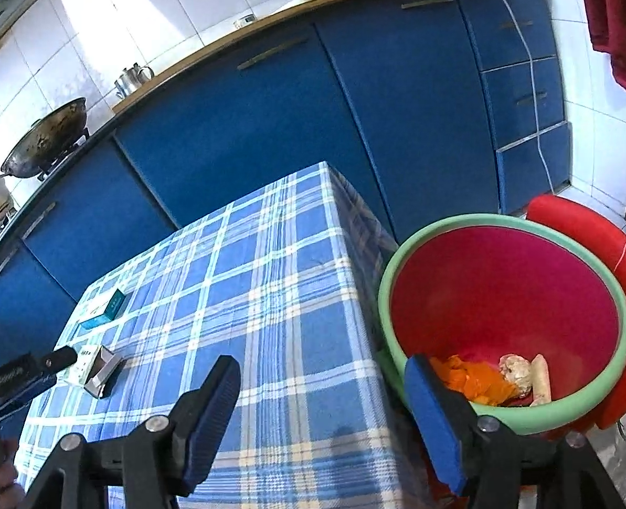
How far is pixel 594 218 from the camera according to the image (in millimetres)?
257

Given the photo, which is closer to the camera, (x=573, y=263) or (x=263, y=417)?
(x=263, y=417)

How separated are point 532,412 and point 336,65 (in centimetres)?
67.3

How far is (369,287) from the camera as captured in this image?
11.76 inches

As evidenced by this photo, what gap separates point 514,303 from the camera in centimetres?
35.9

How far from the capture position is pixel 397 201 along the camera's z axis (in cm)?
80.9

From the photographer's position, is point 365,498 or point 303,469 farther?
point 303,469

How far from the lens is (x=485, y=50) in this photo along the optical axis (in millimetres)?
628

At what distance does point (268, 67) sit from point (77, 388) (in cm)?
64.2

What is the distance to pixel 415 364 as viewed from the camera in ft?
0.34

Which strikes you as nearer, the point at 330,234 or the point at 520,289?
the point at 330,234

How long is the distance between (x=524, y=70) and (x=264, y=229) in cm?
89.4

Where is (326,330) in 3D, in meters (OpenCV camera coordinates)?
(0.009, 0.054, 0.227)

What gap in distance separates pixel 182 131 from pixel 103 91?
0.65 meters

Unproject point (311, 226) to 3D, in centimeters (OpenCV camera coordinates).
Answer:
(-0.2, -2.9, 33.7)

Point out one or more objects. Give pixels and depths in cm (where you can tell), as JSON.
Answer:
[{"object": "teal box", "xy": [107, 310], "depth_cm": 39.1}, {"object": "carton", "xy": [97, 368], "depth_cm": 28.5}, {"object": "wok", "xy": [47, 137]}]

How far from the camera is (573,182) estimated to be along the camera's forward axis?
912 mm

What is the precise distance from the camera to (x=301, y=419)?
0.592 feet
